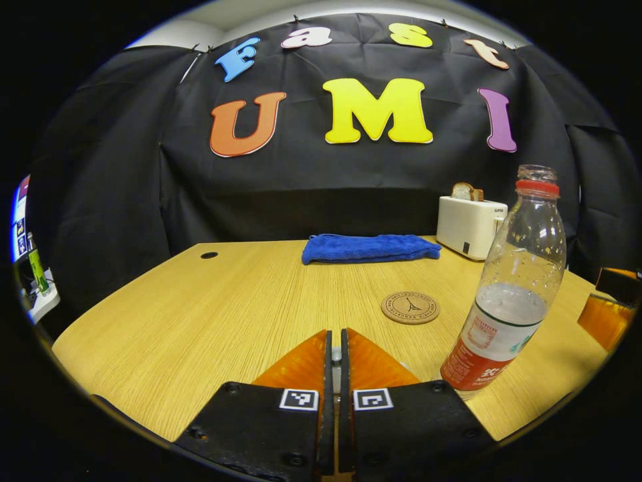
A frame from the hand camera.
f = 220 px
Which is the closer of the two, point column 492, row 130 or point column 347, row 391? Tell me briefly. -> Point column 347, row 391.
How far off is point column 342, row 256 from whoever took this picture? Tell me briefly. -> About 0.481 m from the camera.
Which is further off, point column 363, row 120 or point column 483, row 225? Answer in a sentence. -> Point column 363, row 120, it's more distant.
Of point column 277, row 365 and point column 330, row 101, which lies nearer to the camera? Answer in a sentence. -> Point column 277, row 365 is the nearer one.
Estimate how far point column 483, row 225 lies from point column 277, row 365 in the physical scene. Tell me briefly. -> 0.498 m or so.
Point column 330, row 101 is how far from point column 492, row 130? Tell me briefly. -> About 0.564 m, straight-line.
